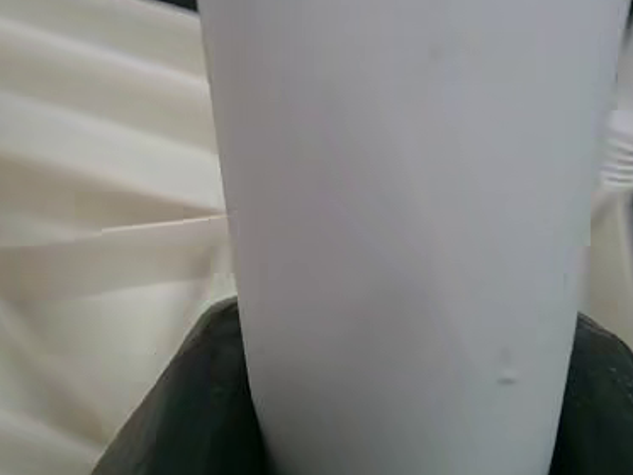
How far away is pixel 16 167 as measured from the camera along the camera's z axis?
235mm

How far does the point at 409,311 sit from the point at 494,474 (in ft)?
0.057

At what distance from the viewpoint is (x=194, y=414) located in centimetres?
6.3

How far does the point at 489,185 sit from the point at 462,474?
0.025 meters

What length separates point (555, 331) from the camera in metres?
0.060

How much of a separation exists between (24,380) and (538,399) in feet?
0.534

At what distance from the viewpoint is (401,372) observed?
0.184 feet

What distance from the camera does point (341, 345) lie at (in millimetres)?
57

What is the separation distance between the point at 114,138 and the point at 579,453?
0.219 meters

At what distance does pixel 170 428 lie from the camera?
0.062 metres

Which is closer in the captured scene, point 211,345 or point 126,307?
point 211,345

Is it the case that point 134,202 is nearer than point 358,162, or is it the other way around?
point 358,162

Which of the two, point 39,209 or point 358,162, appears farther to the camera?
point 39,209

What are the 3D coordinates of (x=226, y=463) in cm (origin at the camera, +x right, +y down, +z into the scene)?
(-0.8, 2.0, 6.0)

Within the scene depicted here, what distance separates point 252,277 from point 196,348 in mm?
15

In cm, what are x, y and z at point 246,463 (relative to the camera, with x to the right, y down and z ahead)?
(-0.6, 2.1, 6.3)

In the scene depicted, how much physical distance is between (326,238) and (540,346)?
0.068 feet

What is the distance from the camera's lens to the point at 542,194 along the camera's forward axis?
0.056 m

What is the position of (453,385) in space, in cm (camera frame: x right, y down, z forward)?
(1.1, 1.2, 5.6)

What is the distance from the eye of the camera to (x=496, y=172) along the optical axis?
55 millimetres

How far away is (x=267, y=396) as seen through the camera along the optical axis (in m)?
0.064
